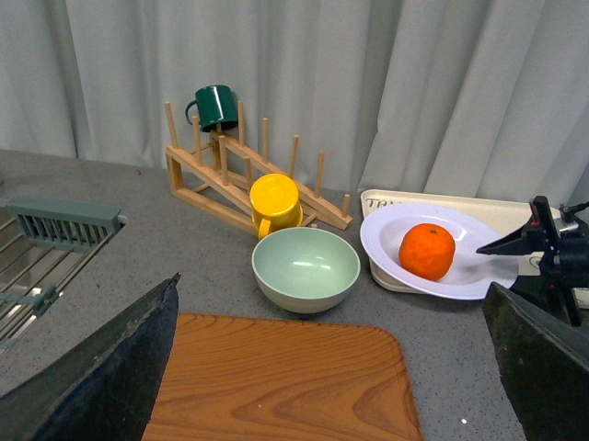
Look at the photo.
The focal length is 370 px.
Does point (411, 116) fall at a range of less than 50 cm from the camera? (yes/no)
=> No
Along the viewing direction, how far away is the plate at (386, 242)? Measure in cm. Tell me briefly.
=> The plate at (386, 242) is at a depth of 56.8 cm.
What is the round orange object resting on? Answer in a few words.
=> A white dish
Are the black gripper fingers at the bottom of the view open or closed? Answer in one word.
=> Open
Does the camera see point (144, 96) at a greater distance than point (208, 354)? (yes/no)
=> Yes
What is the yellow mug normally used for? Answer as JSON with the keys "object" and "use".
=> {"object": "yellow mug", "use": "holding drinks"}
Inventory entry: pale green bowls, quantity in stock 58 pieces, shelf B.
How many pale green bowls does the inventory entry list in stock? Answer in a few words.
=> 58 pieces
